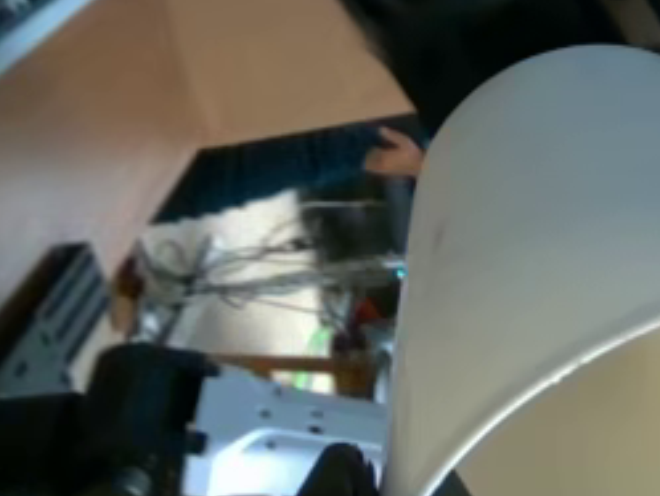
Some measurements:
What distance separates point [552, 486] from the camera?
12.7 cm
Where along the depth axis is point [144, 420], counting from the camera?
47.5 cm
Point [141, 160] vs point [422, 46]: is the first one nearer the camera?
No
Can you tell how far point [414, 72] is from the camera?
20.6 cm
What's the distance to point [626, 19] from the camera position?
20.1 cm
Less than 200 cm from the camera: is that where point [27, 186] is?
Yes
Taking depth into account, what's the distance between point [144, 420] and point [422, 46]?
33.0 cm
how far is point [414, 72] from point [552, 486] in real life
11.1 cm
